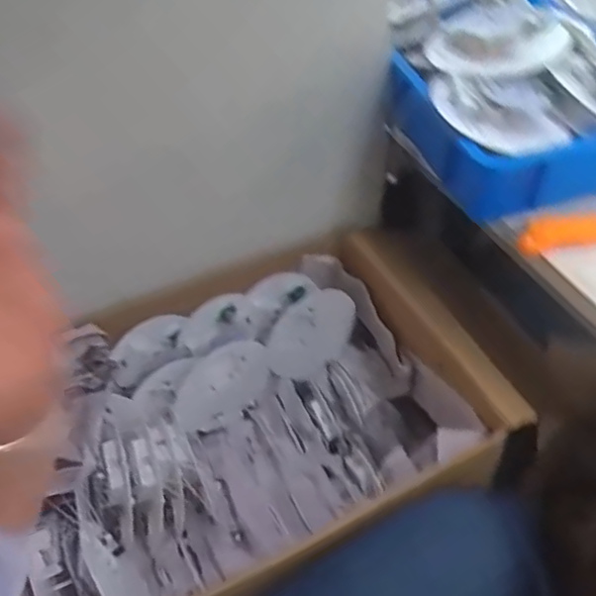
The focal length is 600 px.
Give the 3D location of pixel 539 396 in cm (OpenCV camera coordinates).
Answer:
(37.7, 15.4, 94.0)

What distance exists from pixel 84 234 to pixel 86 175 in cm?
22.0

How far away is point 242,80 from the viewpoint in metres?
0.45

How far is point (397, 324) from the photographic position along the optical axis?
2.589 ft

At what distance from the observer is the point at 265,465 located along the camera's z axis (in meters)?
0.83

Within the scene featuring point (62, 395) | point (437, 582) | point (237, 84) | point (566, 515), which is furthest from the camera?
point (566, 515)

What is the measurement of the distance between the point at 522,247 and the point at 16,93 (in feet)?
1.65

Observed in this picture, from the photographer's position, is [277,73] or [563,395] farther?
[563,395]

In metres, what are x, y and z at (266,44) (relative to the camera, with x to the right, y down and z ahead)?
(-0.022, -0.177, 0.419)

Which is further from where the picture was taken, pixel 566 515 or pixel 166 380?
pixel 566 515

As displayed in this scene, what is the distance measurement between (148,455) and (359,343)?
0.37 meters

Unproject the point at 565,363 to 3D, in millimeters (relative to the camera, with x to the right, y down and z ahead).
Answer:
(407, 100, 915)

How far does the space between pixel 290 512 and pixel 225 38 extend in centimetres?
62.5

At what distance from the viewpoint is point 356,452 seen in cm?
83.3

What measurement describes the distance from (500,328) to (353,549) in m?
0.45

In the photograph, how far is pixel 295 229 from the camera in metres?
0.83

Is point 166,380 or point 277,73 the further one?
point 166,380

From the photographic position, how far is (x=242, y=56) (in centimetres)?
40.9

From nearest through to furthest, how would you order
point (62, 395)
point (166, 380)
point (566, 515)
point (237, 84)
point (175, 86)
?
1. point (175, 86)
2. point (237, 84)
3. point (62, 395)
4. point (166, 380)
5. point (566, 515)

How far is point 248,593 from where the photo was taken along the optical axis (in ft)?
1.78

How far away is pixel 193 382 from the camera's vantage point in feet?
2.61

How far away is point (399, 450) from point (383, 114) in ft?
1.43

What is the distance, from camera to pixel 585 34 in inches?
25.92
